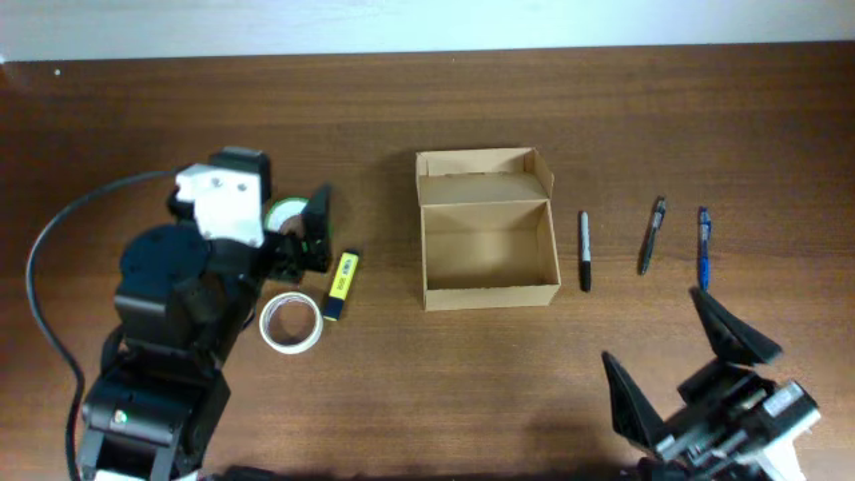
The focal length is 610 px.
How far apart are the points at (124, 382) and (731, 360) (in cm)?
49.6
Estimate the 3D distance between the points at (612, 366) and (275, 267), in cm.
30.2
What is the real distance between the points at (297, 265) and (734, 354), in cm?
39.2
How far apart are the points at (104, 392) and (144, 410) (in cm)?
3.4
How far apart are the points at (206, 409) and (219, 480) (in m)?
0.33
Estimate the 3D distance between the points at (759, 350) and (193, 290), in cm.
44.2
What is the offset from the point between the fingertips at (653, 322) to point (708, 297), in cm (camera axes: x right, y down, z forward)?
4.6, -2.2, -0.1
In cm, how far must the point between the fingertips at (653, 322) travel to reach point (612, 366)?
5.4
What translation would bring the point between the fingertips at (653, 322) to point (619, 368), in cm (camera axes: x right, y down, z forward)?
-3.6, 3.4, -2.0
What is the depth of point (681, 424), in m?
0.49
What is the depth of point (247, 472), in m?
0.71
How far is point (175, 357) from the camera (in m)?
0.43
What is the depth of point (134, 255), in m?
0.41
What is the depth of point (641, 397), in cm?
48.7
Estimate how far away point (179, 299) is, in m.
0.41
